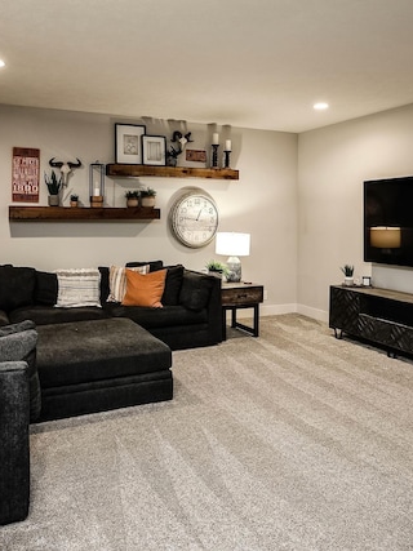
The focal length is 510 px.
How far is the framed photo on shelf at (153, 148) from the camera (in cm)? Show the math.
Endpoints: (153, 135), (153, 165)
Actual size: about 35.9 cm
Size in pixels = 165 - 135 = 30 px
Distance = focal length * actual size / size in pixels = 510 * 35.9 / 30 = 610.3 cm
